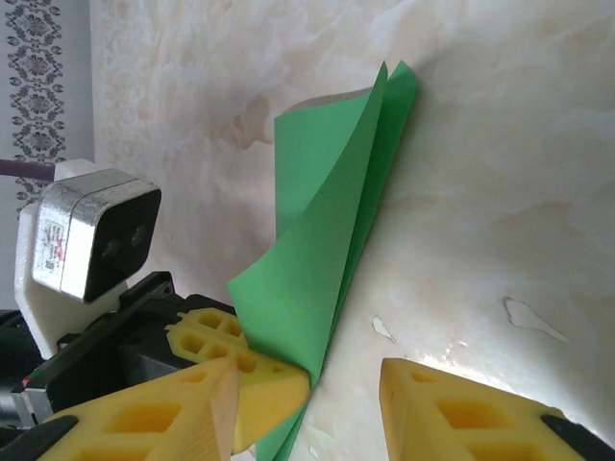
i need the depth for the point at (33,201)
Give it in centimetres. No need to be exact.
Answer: 61 cm.
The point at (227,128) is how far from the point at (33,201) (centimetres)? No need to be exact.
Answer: 55 cm.
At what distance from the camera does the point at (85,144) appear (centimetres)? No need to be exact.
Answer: 64 cm.
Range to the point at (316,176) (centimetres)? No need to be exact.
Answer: 15 cm.
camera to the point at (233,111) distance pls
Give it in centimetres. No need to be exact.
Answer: 22 cm.
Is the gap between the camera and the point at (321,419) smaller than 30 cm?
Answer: Yes.
